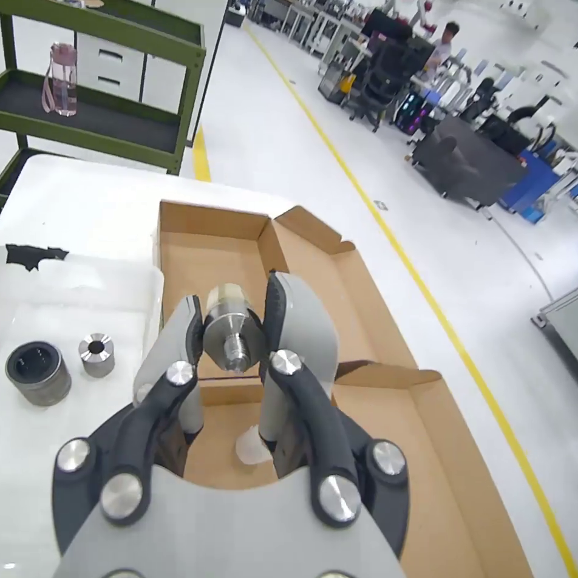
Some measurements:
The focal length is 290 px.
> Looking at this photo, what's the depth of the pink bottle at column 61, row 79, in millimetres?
910 millimetres
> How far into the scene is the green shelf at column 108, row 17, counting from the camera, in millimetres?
654 millimetres
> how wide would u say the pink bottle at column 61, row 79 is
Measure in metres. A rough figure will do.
0.10 metres
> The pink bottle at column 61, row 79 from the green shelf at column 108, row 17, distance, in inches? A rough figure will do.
15 inches
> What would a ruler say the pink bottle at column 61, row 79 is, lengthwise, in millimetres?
215 millimetres
